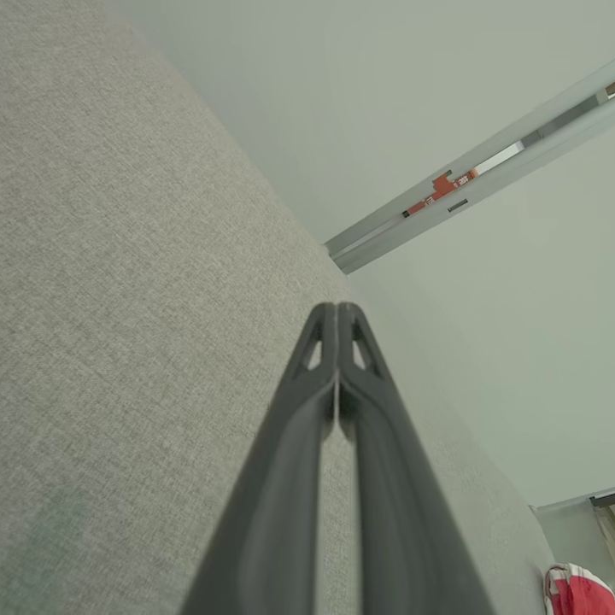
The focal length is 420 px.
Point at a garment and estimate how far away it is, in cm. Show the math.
Location: (581, 590)
Edges: (543, 588), (610, 588)
Size in the image = 610 - 543 = 67 px
True size: about 7.4 cm
Distance = focal length * true size / size in the image = 420 * 7.4 / 67 = 46.4 cm
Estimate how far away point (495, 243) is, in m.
0.74
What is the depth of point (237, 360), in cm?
24.1
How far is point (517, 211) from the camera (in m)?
0.71
